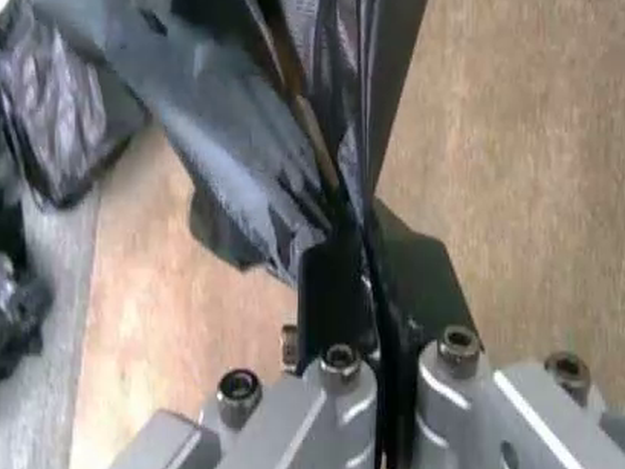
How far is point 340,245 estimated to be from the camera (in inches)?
4.70

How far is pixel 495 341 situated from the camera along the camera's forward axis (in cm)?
44.8

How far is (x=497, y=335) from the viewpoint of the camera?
448 mm

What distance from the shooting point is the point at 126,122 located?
678 millimetres

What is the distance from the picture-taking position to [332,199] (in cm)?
12.8

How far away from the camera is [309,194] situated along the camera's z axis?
12.9 centimetres
